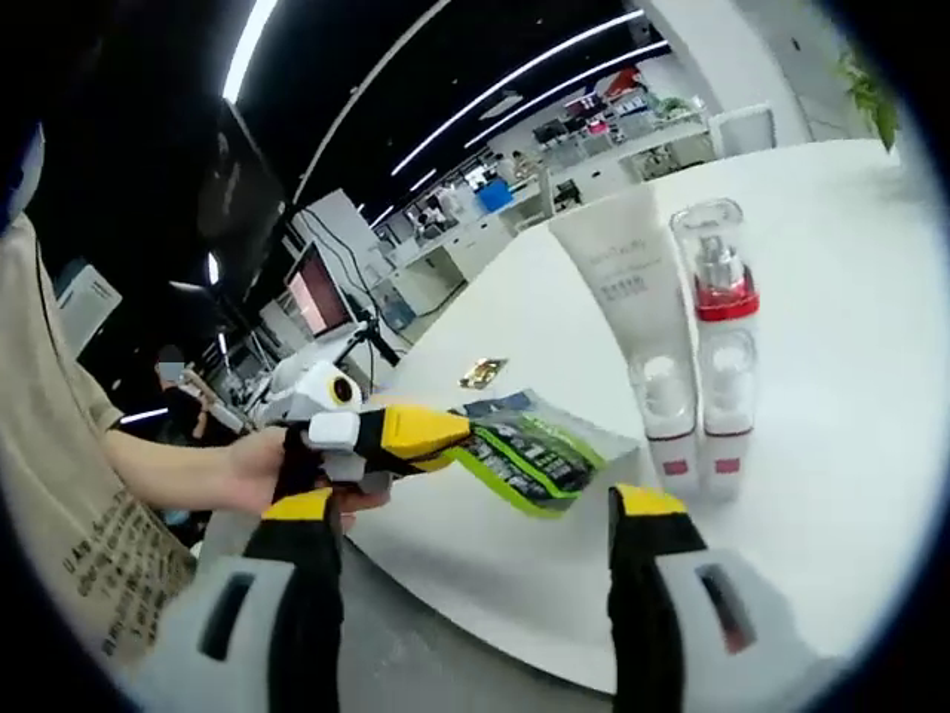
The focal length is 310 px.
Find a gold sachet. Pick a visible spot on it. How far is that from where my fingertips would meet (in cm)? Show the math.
Where the fingertips would meet: pixel (498, 481), depth ≈ 12.8 cm
Gold sachet: pixel (483, 372), depth ≈ 48.1 cm
Ahead = object depth − fingertip depth = 48.1 − 12.8 = 35.3 cm
Right of the fingertips ≈ 0.5 cm
Down from the fingertips ≈ -2.8 cm
Distance = √(ahead² + right² + down²) = √(35.3² + 0.5² + (-2.8)²) = 35.4 cm
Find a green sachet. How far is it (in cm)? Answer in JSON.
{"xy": [527, 461], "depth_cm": 14.9}
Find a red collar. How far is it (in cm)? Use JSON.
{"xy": [728, 306], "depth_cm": 10.9}
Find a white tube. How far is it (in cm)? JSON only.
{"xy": [631, 305], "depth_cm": 15.1}
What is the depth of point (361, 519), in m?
0.350
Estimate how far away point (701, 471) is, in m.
0.132
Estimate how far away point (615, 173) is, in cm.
179.7
